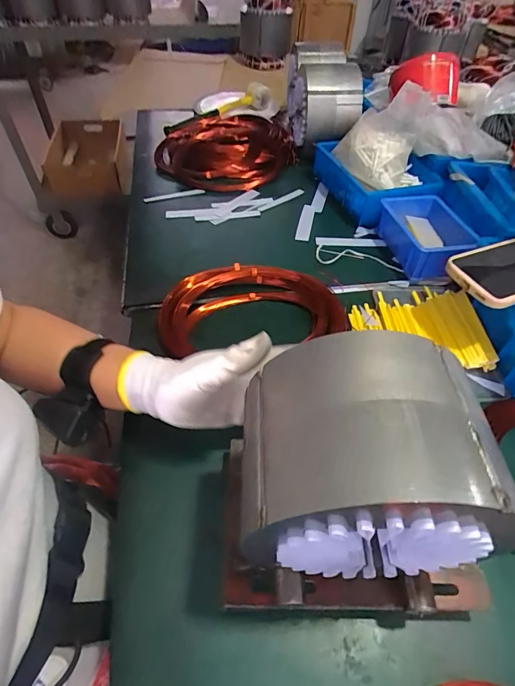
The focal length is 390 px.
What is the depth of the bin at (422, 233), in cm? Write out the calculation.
Edge pixels: (380, 237), (479, 237)
True span ~ 14.7 cm
Span in pixels = 479 - 380 = 99 px
Distance = focal length * true span / span in pixels = 390 * 14.7 / 99 = 57.9 cm
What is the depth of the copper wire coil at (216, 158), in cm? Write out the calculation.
Edge pixels: (154, 159), (295, 149)
True span ~ 28.3 cm
Span in pixels = sqrt((295 - 154)**2 + (159 - 149)**2) = 141 px
Distance = focal length * true span / span in pixels = 390 * 28.3 / 141 = 78.3 cm
